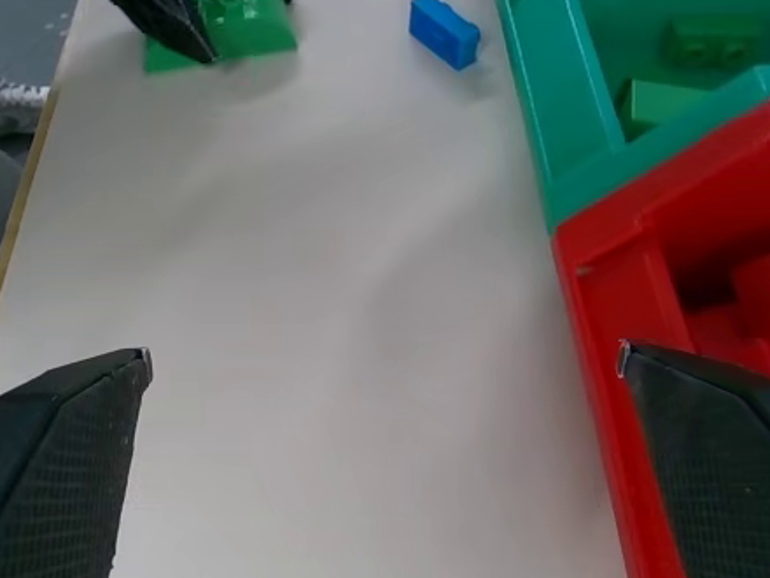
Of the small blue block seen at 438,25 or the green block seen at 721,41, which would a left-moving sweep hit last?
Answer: the small blue block
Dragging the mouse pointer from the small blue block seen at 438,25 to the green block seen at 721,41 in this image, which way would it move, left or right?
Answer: right
